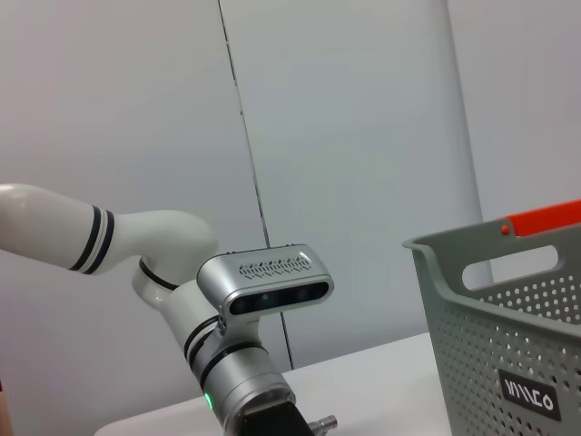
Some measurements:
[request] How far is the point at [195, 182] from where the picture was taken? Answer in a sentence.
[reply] The range from the camera to the point at [195, 182] is 832 millimeters.
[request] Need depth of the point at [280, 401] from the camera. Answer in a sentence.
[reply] Seen from the camera, the point at [280, 401] lies at a depth of 432 millimeters.
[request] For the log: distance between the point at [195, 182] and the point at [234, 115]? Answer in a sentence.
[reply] As the crow flies, the point at [195, 182] to the point at [234, 115] is 117 millimeters.
